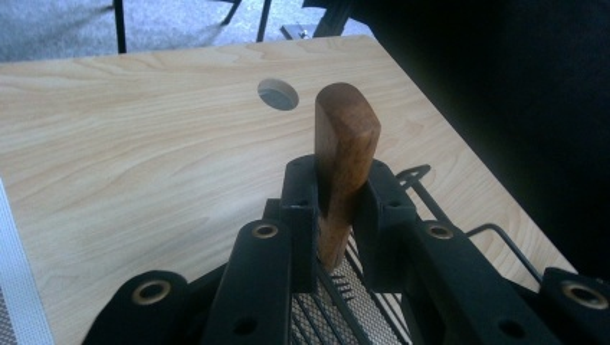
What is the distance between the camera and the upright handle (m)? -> The depth is 0.079 meters.
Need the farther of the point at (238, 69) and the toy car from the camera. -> I can't tell, because I don't see any toy car.
